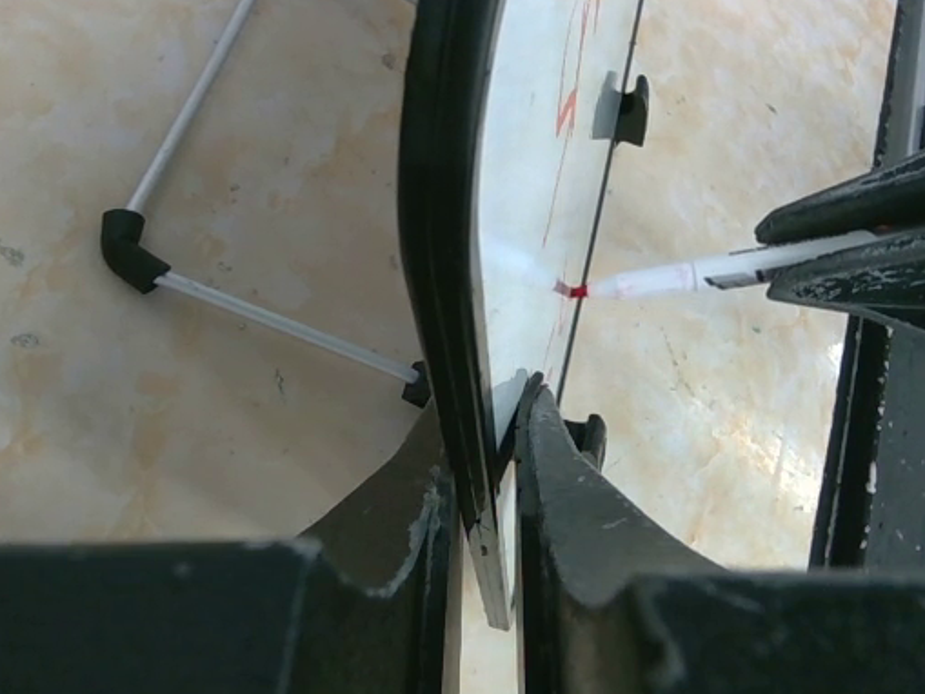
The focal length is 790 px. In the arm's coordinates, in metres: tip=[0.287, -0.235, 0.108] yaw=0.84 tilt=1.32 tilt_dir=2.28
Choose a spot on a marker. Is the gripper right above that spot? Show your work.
Marker: pixel (744, 269)
Where the gripper would land: (328, 497)
Error right in the image ≈ 0.078 m
Error up in the image ≈ 0.049 m
Image right, in the arm's axes = (cos(yaw), sin(yaw)) = (cos(0.84), sin(0.84)) = (0.667, 0.745)
Image up, in the arm's axes = (-sin(yaw), cos(yaw)) = (-0.745, 0.667)
Move = error right · image right + error up · image up = 0.078 · (0.667, 0.745) + 0.049 · (-0.745, 0.667) = (0.016, 0.091) m
Target = tip + move = (0.287, -0.235) + (0.016, 0.091) = (0.303, -0.144) m
Distance to move = √(0.016² + 0.091²) = 0.092 m
Lined up (within 0.02 m)? 0.092 ≥ 0.02, so no
